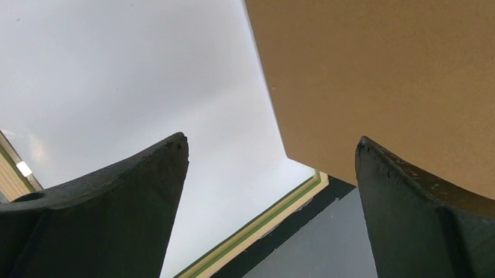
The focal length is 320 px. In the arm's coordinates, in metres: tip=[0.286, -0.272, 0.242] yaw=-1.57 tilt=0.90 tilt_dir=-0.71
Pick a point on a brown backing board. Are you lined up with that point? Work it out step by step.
Brown backing board: pixel (398, 7)
Where the gripper would land if it went straight down: (134, 73)
Offset right in the picture: about 0.138 m
Offset up in the picture: about 0.064 m
Picture right, in the arm's axes = (cos(yaw), sin(yaw)) = (cos(-1.57), sin(-1.57)) = (0.001, -1.000)
Picture up, in the arm's axes = (-sin(yaw), cos(yaw)) = (1.000, 0.001)
Move = offset right * picture right + offset up * picture up = 0.138 * (0.001, -1.000) + 0.064 * (1.000, 0.001) = (0.064, -0.138) m
Target = tip + move = (0.286, -0.272) + (0.064, -0.138) = (0.350, -0.410) m
Distance to move = sqrt(0.064^2 + (-0.138)^2) = 0.152 m
Lined up (within 0.02 m)? 0.152 >= 0.02, so no
